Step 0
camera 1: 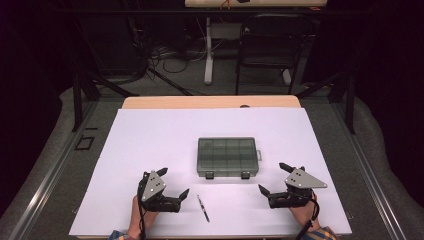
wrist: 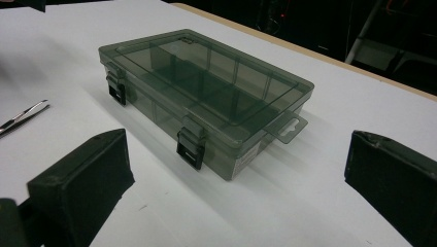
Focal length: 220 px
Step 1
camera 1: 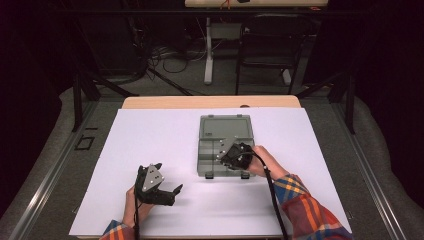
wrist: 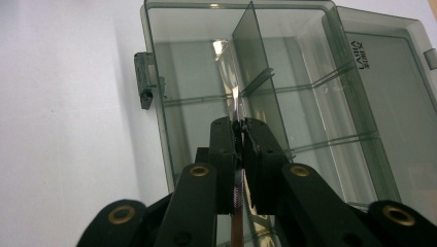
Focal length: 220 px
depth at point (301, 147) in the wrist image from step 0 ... 224 mm
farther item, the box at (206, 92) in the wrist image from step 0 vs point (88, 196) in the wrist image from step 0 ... the box at (206, 92) in the wrist image from step 0
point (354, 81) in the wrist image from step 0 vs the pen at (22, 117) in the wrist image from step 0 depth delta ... 139 mm
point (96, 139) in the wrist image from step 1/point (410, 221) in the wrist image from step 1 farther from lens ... point (96, 139) in the wrist image from step 1
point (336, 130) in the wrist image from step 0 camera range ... 249 mm
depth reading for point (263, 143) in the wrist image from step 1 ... 82 mm
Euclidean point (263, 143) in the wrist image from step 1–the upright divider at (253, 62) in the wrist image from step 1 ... 80 mm
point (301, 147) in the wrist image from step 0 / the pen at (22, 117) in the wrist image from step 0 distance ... 270 mm
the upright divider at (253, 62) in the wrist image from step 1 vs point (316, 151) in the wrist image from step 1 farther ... point (316, 151) in the wrist image from step 1
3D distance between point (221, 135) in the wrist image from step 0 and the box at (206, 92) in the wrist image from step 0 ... 103 mm
